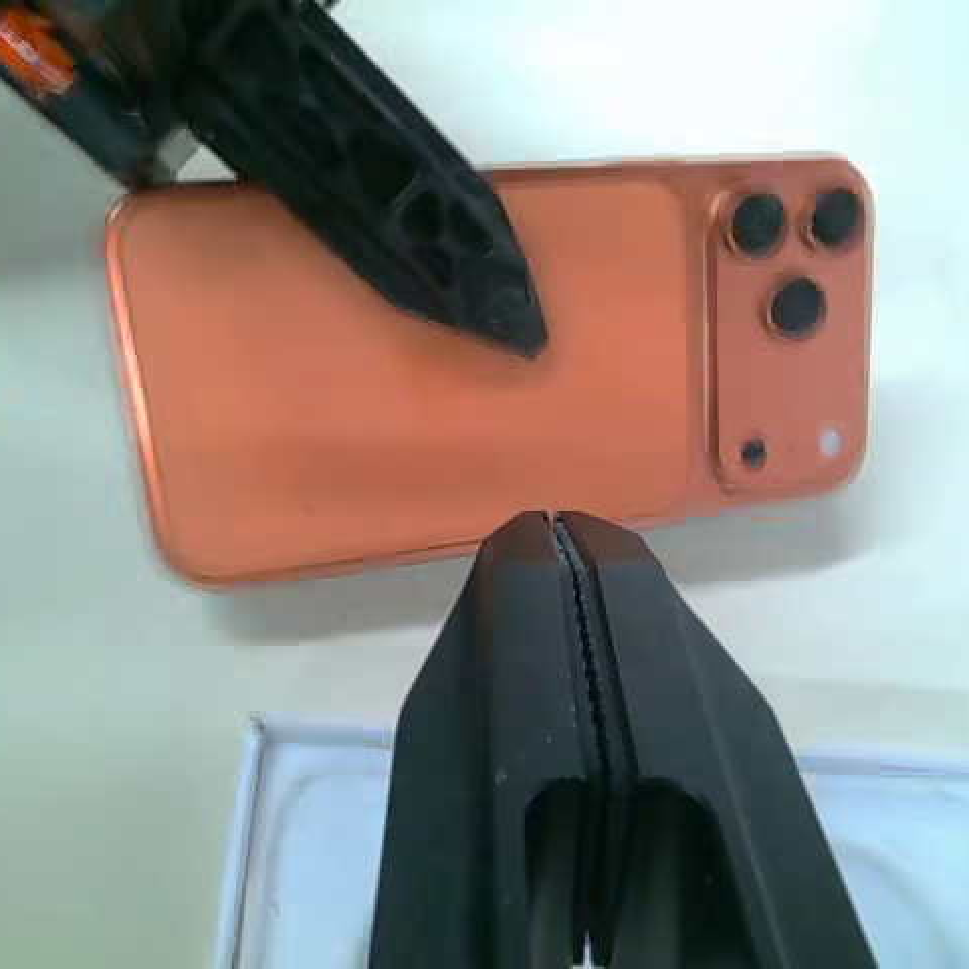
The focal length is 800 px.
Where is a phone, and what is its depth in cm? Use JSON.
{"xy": [749, 392], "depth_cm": 17.8}
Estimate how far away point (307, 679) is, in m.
0.176
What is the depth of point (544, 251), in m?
0.158
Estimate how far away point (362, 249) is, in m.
0.144
